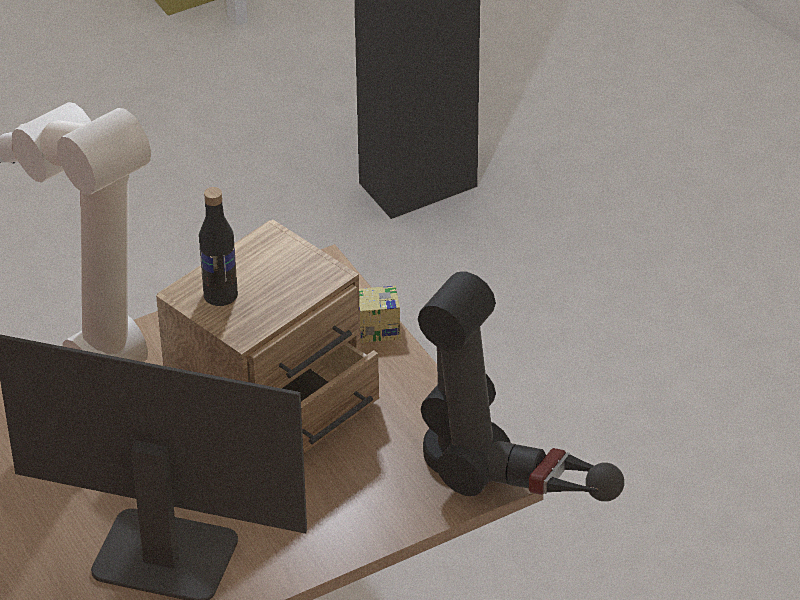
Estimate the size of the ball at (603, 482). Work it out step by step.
Actual span ≈ 6.5 cm
Edge pixels: (591, 495), (618, 468)
Apparent span = sqrt((618 - 591)^2 + (495 - 468)^2) = 38 px
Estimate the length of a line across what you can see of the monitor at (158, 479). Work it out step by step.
Actual span ≈ 51.3 cm
Edge pixels: (12, 451), (305, 508)
Apparent span = sqrt((305 - 12)^2 + (508 - 451)^2) = 298 px
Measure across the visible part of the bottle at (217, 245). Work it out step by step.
Actual span ≈ 5.8 cm
Edge pixels: (200, 247), (234, 245)
Apparent span = sqrt((234 - 200)^2 + (247 - 245)^2) = 34 px
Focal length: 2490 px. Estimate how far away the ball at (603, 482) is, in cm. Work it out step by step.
Distance from the camera = focal length * actual span / apparent span = 2490 * 6.5 / 38 = 425.9 cm
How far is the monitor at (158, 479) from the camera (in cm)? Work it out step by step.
Distance from the camera = focal length * actual span / apparent span = 2490 * 51.3 / 298 = 428.6 cm
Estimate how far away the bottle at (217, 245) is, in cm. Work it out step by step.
Distance from the camera = focal length * actual span / apparent span = 2490 * 5.8 / 34 = 424.8 cm
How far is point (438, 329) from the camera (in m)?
4.168
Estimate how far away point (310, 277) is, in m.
4.376
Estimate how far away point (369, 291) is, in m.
4.625
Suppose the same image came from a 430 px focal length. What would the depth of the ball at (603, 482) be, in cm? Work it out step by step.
Distance from the camera = focal length * actual span / apparent span = 430 * 6.5 / 38 = 73.6 cm
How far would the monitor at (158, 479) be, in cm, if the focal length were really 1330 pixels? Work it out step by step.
Distance from the camera = focal length * actual span / apparent span = 1330 * 51.3 / 298 = 229.0 cm
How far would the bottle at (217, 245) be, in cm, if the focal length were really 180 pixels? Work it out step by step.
Distance from the camera = focal length * actual span / apparent span = 180 * 5.8 / 34 = 30.7 cm
